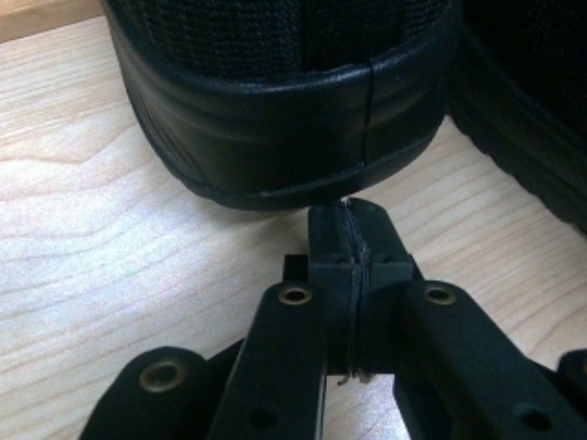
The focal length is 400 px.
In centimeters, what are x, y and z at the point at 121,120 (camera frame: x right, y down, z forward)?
(-5.6, -3.3, 13.2)

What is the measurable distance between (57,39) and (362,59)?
0.403 feet

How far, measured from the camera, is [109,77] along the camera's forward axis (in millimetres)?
138

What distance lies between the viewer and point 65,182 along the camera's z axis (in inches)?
4.90

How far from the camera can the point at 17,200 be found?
12.2 centimetres

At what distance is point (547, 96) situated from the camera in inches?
4.04

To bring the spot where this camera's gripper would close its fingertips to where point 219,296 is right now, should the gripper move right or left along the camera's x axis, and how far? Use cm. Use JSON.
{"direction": "left", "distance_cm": 3.4}

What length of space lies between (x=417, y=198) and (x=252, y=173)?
0.06 metres

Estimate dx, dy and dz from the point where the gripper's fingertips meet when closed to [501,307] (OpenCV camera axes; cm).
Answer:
(4.7, 1.8, 0.0)

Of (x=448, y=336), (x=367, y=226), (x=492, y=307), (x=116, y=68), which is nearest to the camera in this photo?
(x=448, y=336)

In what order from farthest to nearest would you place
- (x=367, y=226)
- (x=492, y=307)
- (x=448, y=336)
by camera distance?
1. (x=492, y=307)
2. (x=367, y=226)
3. (x=448, y=336)

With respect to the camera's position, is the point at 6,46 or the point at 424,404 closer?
the point at 424,404

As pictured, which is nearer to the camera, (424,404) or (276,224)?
(424,404)

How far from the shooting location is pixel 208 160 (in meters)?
0.09

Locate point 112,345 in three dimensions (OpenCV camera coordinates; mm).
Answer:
(-49, 34, 109)

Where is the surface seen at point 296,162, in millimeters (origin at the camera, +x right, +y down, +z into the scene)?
(1, -13, 90)

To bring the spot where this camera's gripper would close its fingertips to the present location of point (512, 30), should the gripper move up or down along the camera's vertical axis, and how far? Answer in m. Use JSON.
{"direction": "up", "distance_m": 0.059}

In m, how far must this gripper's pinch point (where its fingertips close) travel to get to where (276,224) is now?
0.02

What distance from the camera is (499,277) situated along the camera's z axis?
0.381 feet

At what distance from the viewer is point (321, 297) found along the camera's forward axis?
7.3 cm

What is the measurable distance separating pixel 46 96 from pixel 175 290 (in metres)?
0.08

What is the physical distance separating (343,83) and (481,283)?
2.99 inches

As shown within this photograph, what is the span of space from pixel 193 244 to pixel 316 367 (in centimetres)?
7.1

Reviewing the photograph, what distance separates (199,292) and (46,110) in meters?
0.08

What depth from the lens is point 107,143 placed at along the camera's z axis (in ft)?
0.42

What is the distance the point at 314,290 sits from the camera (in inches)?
2.94
